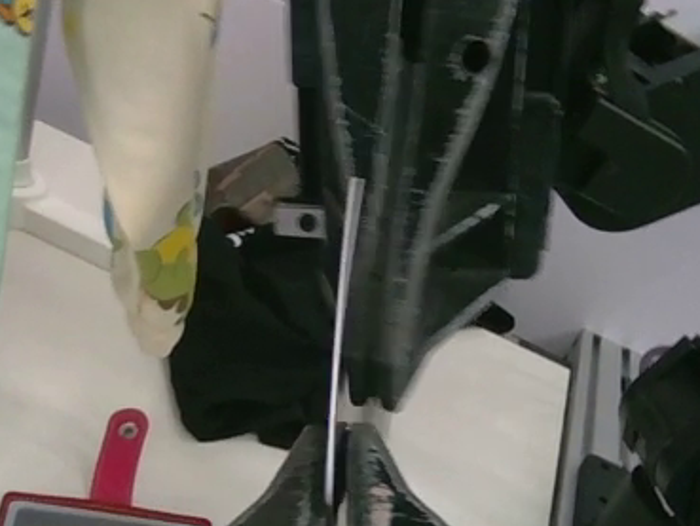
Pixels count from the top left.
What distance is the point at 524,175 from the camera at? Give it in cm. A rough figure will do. 22cm
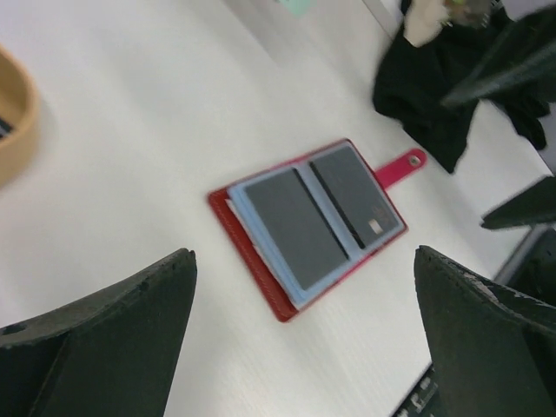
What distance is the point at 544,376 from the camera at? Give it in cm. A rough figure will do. 6cm
